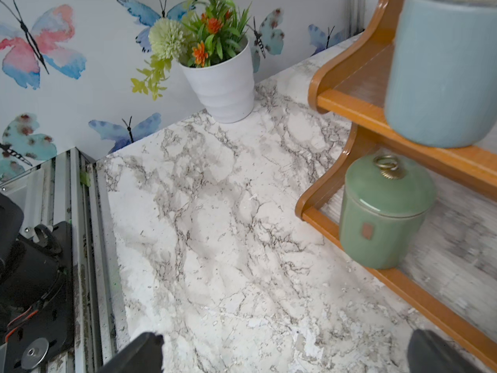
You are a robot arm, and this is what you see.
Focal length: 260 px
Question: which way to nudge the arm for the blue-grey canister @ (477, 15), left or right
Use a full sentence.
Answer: In this image, the blue-grey canister sits on the gripper's right.

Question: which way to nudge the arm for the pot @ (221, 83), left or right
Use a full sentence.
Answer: In this image, the pot @ (221, 83) sits on the gripper's left.

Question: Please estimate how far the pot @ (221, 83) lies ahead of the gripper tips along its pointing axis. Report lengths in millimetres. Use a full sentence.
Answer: Along the tool axis, the pot @ (221, 83) sits beyond the tool tip by 409 millimetres.

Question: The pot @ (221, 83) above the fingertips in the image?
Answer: Yes.

